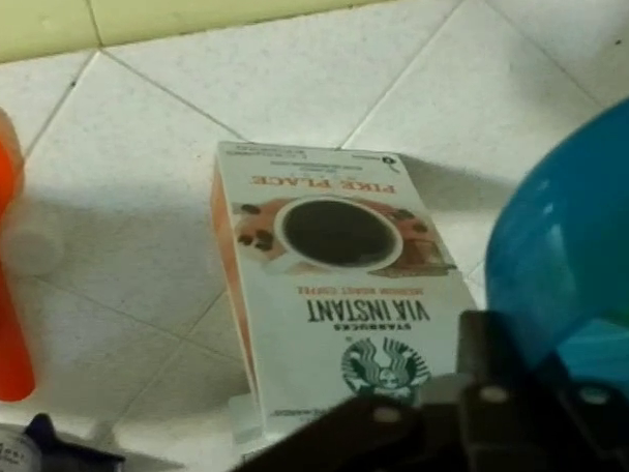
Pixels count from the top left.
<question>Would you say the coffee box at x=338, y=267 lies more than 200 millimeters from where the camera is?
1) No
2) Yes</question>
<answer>2)</answer>
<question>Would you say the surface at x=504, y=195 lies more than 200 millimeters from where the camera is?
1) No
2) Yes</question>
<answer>2)</answer>
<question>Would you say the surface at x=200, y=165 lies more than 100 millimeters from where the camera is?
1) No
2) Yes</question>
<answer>2)</answer>
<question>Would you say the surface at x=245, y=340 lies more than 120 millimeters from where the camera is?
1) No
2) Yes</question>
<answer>2)</answer>
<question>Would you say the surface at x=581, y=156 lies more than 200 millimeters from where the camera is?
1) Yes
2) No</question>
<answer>2)</answer>
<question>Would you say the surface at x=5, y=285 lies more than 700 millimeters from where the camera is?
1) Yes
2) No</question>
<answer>2)</answer>
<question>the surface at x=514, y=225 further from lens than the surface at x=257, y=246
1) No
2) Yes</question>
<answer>1)</answer>
